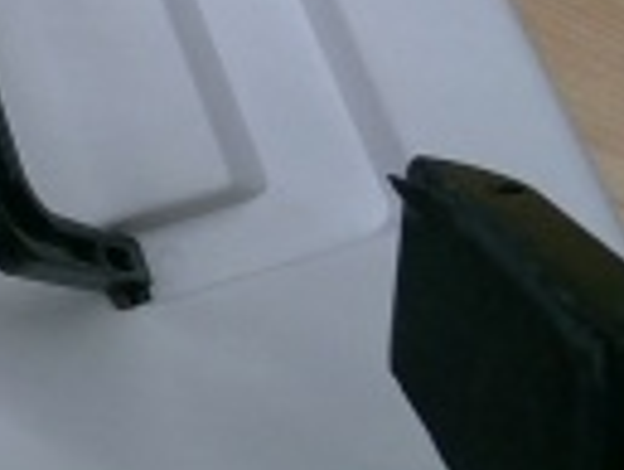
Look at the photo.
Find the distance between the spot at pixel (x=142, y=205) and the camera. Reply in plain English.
The spot at pixel (x=142, y=205) is at a depth of 18.8 centimetres.
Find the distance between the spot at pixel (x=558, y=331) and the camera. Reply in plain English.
The spot at pixel (x=558, y=331) is at a depth of 8.1 centimetres.
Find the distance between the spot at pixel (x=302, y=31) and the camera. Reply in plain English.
The spot at pixel (x=302, y=31) is at a depth of 20.8 centimetres.
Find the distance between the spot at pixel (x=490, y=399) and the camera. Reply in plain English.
The spot at pixel (x=490, y=399) is at a depth of 9.1 centimetres.
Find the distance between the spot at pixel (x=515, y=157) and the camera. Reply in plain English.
The spot at pixel (x=515, y=157) is at a depth of 20.6 centimetres.
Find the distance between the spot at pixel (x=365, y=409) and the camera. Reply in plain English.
The spot at pixel (x=365, y=409) is at a depth of 18.5 centimetres.
